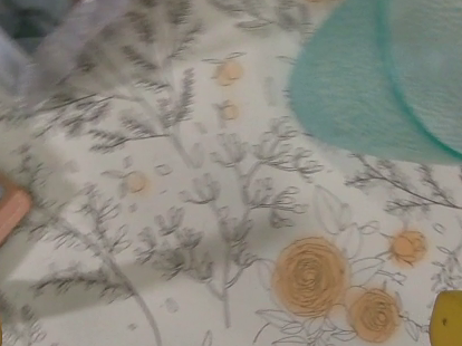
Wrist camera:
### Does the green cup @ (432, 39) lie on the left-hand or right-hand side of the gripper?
right

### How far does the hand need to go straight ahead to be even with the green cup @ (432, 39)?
10.8 centimeters

